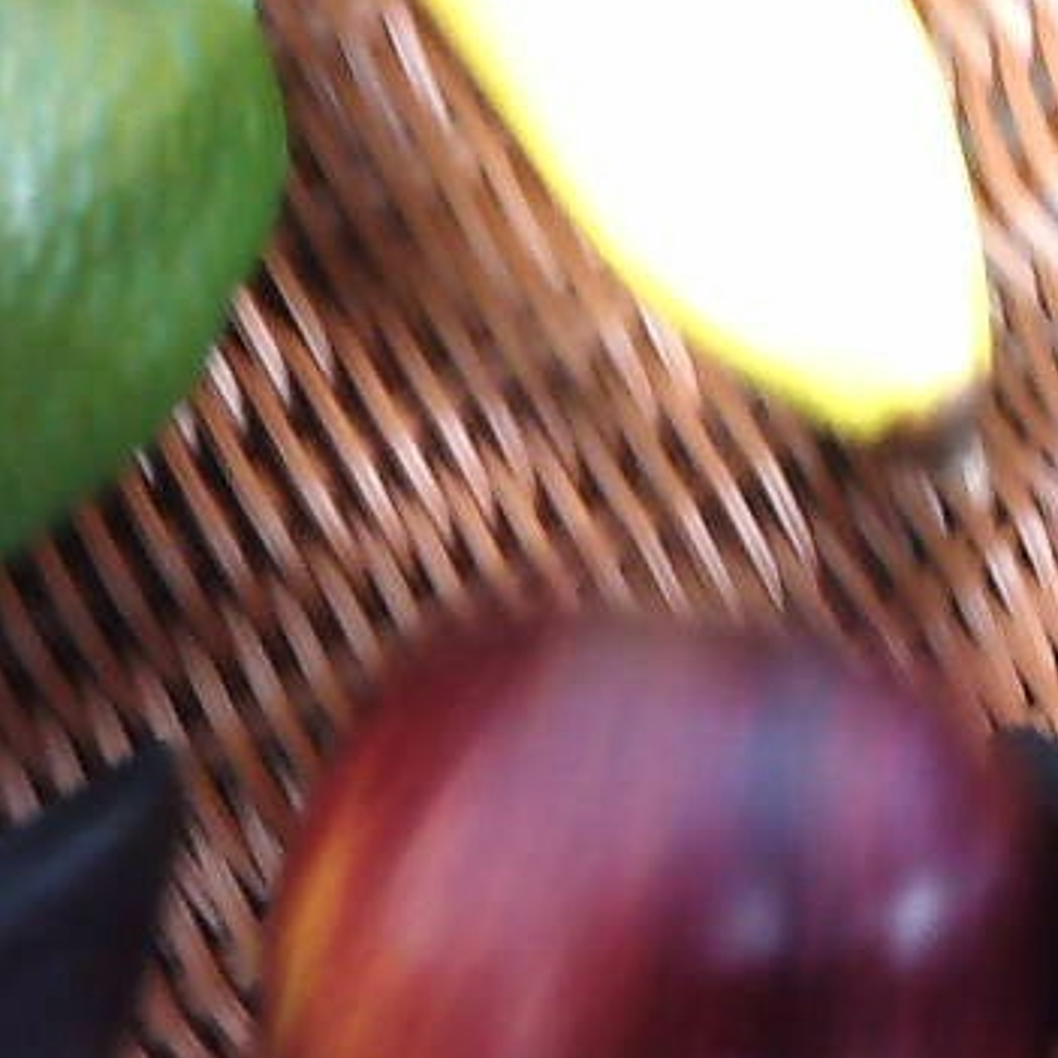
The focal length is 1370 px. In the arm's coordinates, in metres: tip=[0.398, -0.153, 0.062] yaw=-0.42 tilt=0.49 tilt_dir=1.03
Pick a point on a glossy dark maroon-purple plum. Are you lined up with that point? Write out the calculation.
Glossy dark maroon-purple plum: at (649, 911)
Where the gripper would land: (609, 773)
Error right in the picture ≈ 0.000 m
Error up in the picture ≈ -0.005 m
Picture right, in the arm's axes = (cos(yaw), sin(yaw)) = (cos(-0.42), sin(-0.42)) = (0.913, -0.408)
Picture up, in the arm's axes = (-sin(yaw), cos(yaw)) = (0.408, 0.913)
Move = error right * picture right + error up * picture up = 0.000 * (0.913, -0.408) + (-0.005) * (0.408, 0.913) = (-0.002, -0.005) m
New position = tip + move = (0.398, -0.153) + (-0.002, -0.005) = (0.396, -0.158) m
Distance to move = sqrt((-0.002)^2 + (-0.005)^2) = 0.005 m
Lined up (within 0.02 m)? 0.005 < 0.02, so yes
